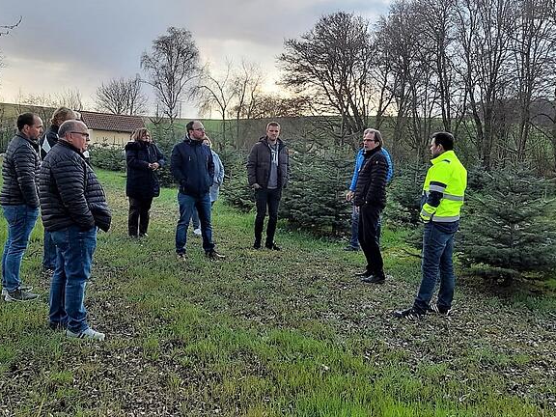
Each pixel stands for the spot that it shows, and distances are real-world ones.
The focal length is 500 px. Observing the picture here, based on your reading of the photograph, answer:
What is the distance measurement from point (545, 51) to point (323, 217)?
18122mm

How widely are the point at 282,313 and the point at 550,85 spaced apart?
22.0 metres

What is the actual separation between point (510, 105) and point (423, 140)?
16.8ft

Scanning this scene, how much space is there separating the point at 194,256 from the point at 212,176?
1222 millimetres

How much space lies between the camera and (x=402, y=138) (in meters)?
26.8

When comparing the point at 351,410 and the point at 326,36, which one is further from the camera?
the point at 326,36

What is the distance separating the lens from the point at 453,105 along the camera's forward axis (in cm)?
2555

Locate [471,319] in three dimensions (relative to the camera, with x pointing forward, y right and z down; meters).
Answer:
(5.24, 2.08, 1.19)

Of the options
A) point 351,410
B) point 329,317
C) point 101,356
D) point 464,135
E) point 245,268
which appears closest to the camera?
point 351,410

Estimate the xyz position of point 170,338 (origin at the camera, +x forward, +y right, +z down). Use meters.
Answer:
(4.26, -0.90, 1.09)

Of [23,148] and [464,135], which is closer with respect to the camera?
[23,148]

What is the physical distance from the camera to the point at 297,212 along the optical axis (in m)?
10.00

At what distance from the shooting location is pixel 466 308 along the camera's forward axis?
18.6ft

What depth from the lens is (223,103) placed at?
37214 mm

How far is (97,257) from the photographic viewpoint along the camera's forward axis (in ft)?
23.6

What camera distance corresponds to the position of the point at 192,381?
11.5 feet

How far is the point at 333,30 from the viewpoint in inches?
1086

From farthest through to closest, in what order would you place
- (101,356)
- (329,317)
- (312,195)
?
(312,195) → (329,317) → (101,356)

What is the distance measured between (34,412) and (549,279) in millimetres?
6452

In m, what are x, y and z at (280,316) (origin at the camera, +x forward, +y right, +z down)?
(4.99, 0.03, 1.07)

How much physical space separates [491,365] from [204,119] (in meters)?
39.2

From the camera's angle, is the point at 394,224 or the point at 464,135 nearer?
the point at 394,224

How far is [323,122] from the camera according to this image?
1138 inches
